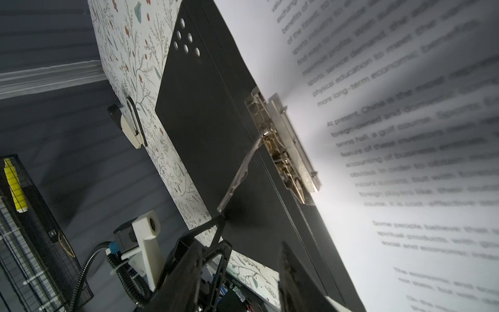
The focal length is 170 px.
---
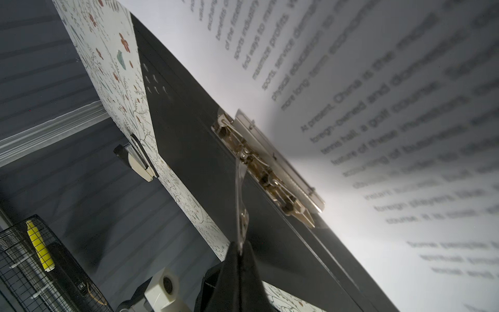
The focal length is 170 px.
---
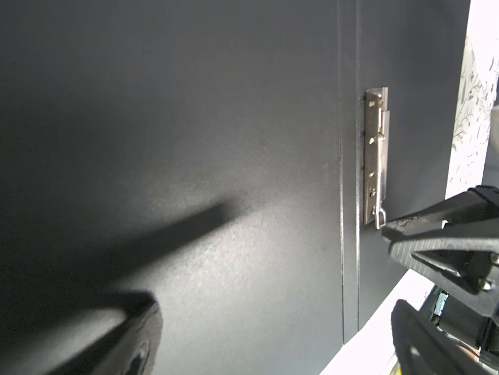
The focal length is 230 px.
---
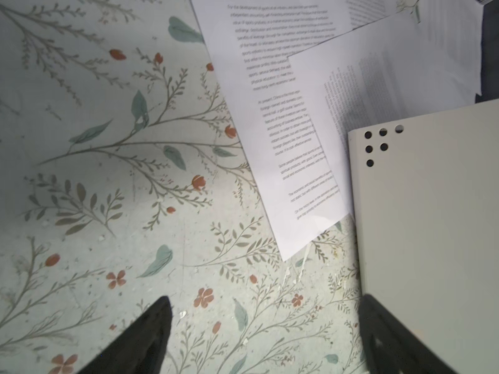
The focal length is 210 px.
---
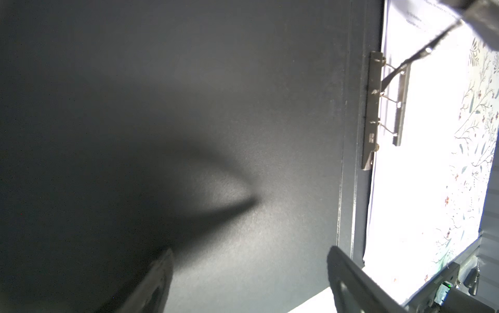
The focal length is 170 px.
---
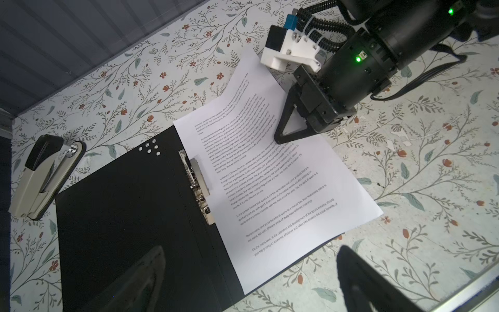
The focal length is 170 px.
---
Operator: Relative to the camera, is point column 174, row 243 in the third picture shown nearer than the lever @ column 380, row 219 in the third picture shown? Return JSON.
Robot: {"result": true}
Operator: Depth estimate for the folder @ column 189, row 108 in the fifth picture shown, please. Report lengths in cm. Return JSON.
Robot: {"result_cm": 9.0}
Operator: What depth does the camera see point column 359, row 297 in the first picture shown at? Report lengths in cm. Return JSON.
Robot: {"result_cm": 14.9}
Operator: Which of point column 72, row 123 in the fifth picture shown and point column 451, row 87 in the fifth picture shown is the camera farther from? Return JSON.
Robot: {"result": "point column 451, row 87 in the fifth picture shown"}
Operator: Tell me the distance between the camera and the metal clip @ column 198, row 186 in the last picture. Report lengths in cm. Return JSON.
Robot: {"result_cm": 29.9}
